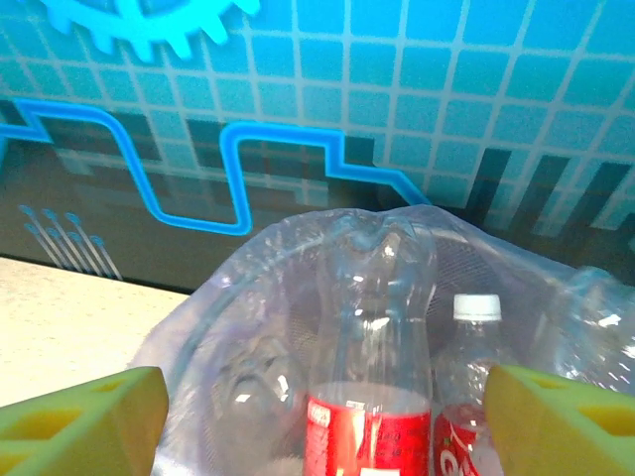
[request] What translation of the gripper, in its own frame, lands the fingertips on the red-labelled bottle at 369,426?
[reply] 1.0 in to the right, 3.9 in down, 2.7 in forward
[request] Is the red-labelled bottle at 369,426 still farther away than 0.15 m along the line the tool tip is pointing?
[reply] no
